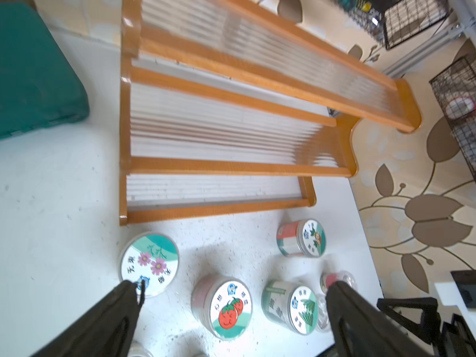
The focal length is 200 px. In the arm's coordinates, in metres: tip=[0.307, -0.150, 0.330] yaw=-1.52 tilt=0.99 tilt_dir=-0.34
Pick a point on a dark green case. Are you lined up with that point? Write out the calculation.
Dark green case: at (11, 77)
Spot straight below the gripper: (152, 278)
Gap right in the image: about -0.230 m
Gap up in the image: about 0.252 m
Image right, in the arm's axes = (cos(yaw), sin(yaw)) = (cos(-1.52), sin(-1.52)) = (0.051, -0.999)
Image up, in the arm's axes = (-sin(yaw), cos(yaw)) = (0.999, 0.051)
Move = gap right * image right + gap up * image up = -0.230 * (0.051, -0.999) + 0.252 * (0.999, 0.051) = (0.240, 0.243) m
Goal = tip + move = (0.307, -0.150) + (0.240, 0.243) = (0.547, 0.093) m
Distance to move = sqrt(0.240^2 + 0.243^2) = 0.342 m
Lined up (within 0.02 m)? 0.342 >= 0.02, so no
